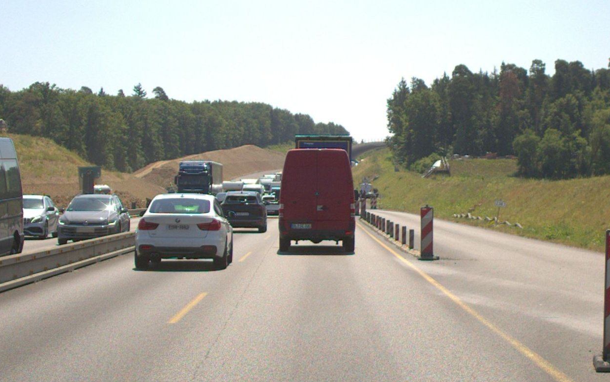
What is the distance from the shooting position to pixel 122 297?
2407 centimetres

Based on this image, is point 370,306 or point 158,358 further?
point 370,306

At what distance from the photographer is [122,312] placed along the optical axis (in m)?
21.0

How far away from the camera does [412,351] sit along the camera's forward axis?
16.3 metres

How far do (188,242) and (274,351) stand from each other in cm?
1606

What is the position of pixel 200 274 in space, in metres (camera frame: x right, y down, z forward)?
(-1.88, 1.50, 30.26)

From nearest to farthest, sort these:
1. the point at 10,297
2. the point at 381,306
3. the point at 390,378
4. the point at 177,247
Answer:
the point at 390,378, the point at 381,306, the point at 10,297, the point at 177,247

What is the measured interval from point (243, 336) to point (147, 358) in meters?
2.53

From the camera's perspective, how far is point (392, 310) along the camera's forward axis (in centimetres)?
2143

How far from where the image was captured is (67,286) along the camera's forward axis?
26376 millimetres

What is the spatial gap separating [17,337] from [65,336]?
1.60 feet

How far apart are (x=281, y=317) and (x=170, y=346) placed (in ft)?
13.0

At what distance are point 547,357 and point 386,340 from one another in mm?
2336

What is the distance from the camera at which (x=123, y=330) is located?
18.5 meters

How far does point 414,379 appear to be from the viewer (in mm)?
13952

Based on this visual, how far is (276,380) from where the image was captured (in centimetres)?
1367

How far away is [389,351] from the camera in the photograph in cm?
1625

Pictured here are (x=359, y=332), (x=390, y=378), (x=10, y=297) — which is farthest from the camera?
(x=10, y=297)

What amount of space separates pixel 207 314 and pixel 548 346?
17.8ft

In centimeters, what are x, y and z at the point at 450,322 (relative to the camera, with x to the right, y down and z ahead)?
(171, 153, 1983)

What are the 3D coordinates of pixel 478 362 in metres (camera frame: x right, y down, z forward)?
(1.57, 1.54, 15.28)

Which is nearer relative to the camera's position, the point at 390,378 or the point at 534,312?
the point at 390,378

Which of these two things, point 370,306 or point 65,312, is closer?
point 65,312
